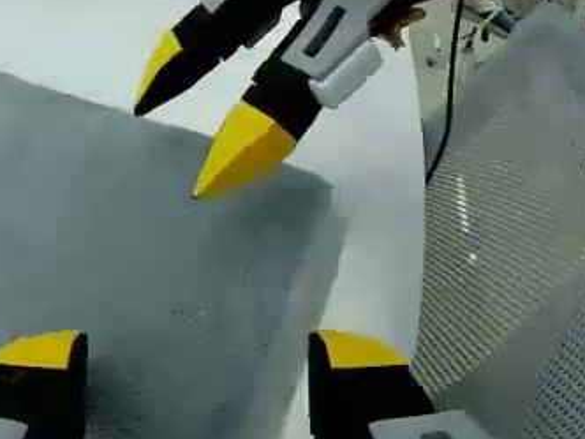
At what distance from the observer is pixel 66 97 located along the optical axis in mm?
249

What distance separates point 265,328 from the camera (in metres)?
0.172

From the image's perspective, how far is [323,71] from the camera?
0.144 m

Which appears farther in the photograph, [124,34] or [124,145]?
[124,34]

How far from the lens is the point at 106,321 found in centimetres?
15.2

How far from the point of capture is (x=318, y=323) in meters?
0.180

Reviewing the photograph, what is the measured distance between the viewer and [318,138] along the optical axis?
0.280 meters

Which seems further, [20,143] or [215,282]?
[20,143]

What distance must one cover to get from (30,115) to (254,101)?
198 mm

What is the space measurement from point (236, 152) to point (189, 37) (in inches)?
2.73

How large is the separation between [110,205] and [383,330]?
6.47 inches

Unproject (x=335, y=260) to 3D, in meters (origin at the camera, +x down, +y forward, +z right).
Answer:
(0.023, 0.208, 0.024)

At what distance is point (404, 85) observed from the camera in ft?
1.259

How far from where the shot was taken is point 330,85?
0.147 m

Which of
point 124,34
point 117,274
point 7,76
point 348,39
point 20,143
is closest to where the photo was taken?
point 348,39

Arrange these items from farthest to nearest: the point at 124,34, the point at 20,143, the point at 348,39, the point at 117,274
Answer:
the point at 124,34 > the point at 20,143 > the point at 117,274 > the point at 348,39

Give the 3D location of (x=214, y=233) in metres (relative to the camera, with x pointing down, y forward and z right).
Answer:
(0.008, 0.201, -0.042)

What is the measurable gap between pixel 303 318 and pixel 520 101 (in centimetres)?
22.9

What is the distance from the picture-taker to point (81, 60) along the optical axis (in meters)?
0.293

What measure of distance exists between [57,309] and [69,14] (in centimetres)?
41.4

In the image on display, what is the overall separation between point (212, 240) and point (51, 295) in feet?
0.291

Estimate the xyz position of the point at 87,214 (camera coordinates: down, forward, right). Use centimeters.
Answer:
(-0.1, 18.6, -11.3)

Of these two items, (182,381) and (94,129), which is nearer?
(182,381)
